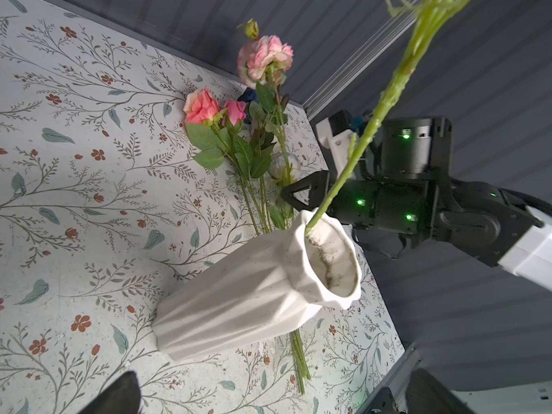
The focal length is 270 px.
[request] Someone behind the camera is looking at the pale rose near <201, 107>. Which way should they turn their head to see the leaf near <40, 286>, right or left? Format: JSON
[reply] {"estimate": "left"}
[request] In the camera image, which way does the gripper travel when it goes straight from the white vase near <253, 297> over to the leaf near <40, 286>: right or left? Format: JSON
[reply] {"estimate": "left"}
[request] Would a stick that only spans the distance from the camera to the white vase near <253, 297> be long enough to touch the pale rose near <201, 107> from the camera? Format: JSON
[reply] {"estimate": "no"}
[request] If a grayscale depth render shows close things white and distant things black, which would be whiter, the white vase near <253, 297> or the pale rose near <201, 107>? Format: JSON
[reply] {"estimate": "the white vase"}
